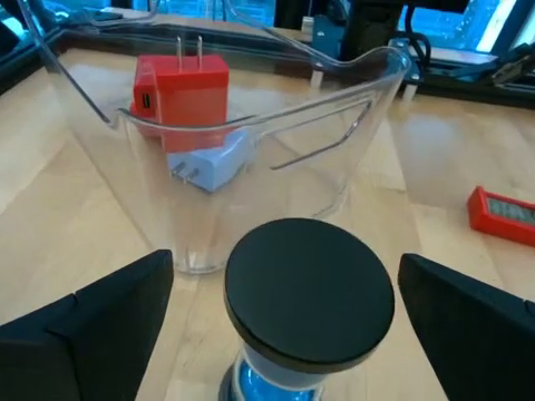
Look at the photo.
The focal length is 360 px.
Tap the black round spool on its left side, camera view. Does the black round spool end up closer or farther, relative to the red cube near <183, 99>?
A) farther B) closer
Answer: A
Compared with the red cube near <183, 99>, which side edge of the frame is the black round spool closer to, right or left?
A) right B) left
Answer: A
First claim: the black round spool is nearer the camera than the red cube near <183, 99>. Second claim: the red cube near <183, 99> is nearer the camera than the black round spool. Which is false, the first claim or the second claim?
A) the second claim B) the first claim
Answer: A
A robot reported the black round spool as the more distant object compared with the red cube near <183, 99>. Was that report accurate?
A) no B) yes
Answer: A
